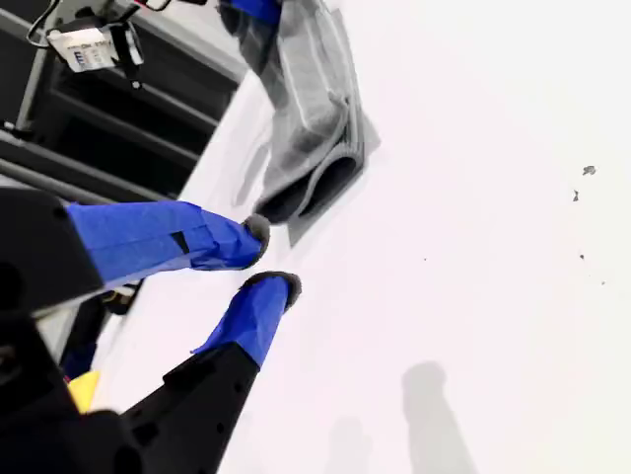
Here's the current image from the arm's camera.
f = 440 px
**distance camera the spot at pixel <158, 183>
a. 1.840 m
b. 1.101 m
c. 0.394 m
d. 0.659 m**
a.

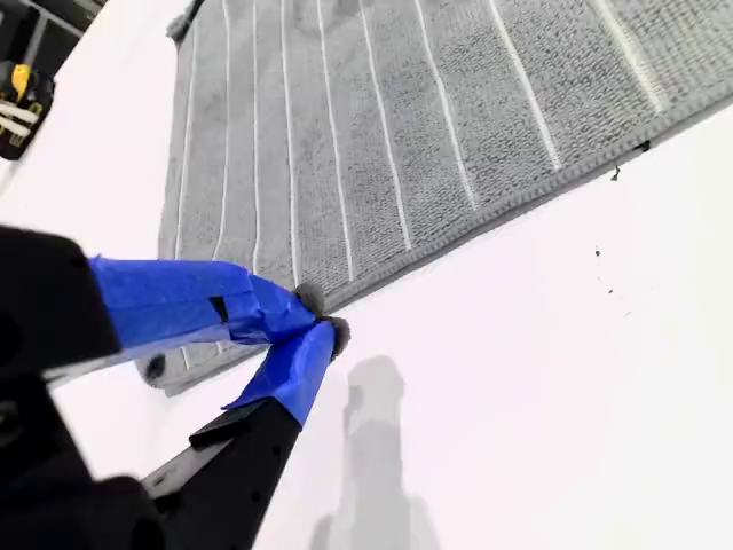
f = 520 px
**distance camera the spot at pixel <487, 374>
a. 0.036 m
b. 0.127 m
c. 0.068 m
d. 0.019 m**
b.

